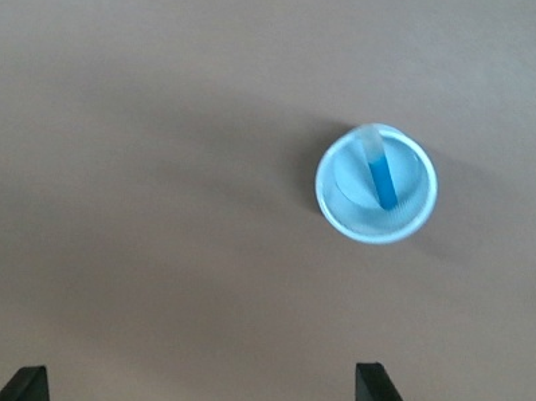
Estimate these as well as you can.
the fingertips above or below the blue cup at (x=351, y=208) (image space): below
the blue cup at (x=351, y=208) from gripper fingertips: 33.2 cm
